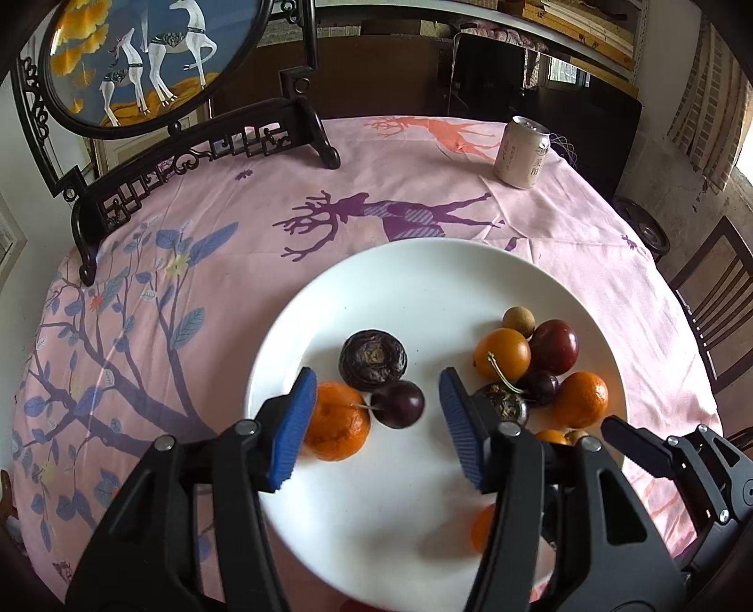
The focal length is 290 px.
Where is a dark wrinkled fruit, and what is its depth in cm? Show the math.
Pixel: (372, 358)
Endpoints: (340, 372), (402, 345)
Size in pixels = √((402 − 340)² + (372 − 345)²) = 68 px
Physical size ≈ 4.1 cm
Depth = focal length × physical size ÷ size in pixels = 290 × 4.1 ÷ 68 = 17.5 cm
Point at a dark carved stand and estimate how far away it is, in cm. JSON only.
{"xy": [215, 137], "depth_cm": 29.1}
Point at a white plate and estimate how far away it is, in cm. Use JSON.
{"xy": [380, 521], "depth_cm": 13.0}
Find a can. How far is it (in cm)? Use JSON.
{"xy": [524, 147], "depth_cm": 29.0}
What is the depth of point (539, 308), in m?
0.20
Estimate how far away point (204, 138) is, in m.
0.28
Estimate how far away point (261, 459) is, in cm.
6.7
